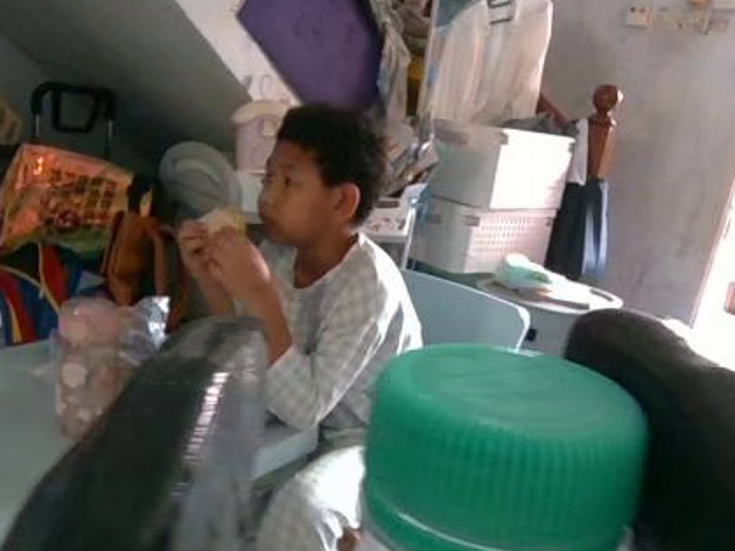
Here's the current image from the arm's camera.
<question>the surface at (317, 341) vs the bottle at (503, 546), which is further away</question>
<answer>the surface at (317, 341)</answer>
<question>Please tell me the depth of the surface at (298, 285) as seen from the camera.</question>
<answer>~119.4cm</answer>
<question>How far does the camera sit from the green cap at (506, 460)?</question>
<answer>~6.9cm</answer>
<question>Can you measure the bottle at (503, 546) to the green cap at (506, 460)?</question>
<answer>~1.0cm</answer>
